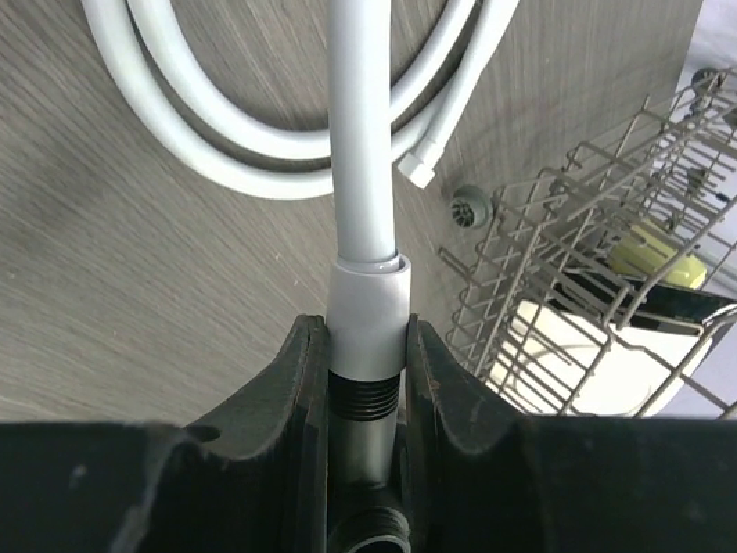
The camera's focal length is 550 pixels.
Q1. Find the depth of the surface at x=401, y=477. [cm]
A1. 15.0 cm

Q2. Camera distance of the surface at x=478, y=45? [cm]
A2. 32.1 cm

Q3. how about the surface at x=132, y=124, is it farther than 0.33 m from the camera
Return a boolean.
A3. false

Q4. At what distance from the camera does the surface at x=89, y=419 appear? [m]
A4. 0.311 m

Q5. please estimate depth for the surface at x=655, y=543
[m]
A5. 0.030 m

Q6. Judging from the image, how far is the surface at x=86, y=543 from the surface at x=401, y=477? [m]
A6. 0.129 m

